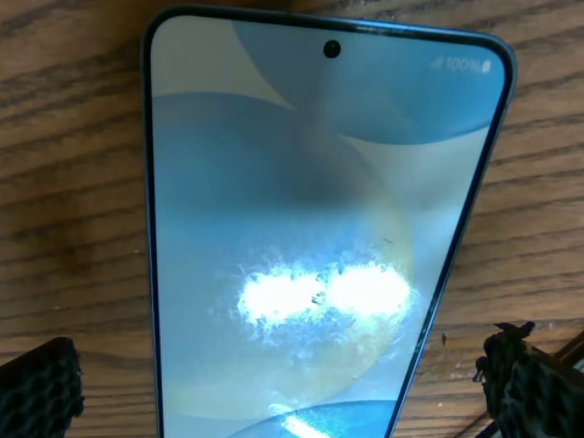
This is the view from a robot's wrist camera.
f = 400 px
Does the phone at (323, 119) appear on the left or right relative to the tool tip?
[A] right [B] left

A

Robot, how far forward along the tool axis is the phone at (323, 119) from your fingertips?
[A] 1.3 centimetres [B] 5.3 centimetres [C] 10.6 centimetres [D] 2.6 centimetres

A

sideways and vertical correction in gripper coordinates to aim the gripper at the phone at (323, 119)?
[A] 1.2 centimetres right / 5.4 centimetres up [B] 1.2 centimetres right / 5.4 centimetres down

A

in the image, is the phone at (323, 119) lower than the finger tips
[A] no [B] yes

A

